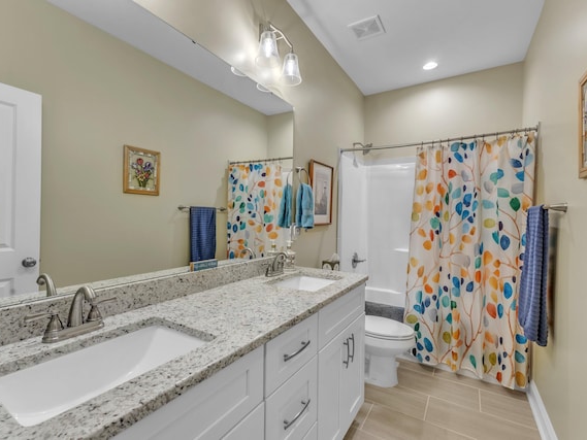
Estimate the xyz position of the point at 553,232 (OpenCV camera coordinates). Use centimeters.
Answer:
(146, 7, 170)

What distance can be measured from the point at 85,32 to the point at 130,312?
0.95 metres

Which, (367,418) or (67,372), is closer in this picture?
(67,372)

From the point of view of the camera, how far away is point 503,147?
2.23 metres

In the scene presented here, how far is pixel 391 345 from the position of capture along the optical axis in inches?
83.8

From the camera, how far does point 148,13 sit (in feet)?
3.66

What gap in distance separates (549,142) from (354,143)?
153cm

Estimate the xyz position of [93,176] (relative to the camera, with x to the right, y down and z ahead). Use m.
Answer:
(-0.67, -0.14, 0.94)

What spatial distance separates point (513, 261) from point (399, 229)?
1161mm

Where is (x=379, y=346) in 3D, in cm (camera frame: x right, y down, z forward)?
(62, 93, 215)

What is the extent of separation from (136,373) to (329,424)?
0.95 metres

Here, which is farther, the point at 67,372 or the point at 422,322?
the point at 422,322

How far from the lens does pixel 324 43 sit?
95.1 inches

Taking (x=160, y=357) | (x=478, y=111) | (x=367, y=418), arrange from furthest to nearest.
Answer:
(x=478, y=111), (x=367, y=418), (x=160, y=357)

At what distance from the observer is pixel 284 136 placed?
1.90 metres

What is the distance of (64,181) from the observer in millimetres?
875

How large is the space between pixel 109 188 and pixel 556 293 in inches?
85.8

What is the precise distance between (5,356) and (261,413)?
69 centimetres

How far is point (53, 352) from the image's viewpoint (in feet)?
2.41

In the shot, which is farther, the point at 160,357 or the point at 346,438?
the point at 346,438

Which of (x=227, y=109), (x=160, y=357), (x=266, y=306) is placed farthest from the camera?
(x=227, y=109)

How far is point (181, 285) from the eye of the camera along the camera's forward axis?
1.23 meters

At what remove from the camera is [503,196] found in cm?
221
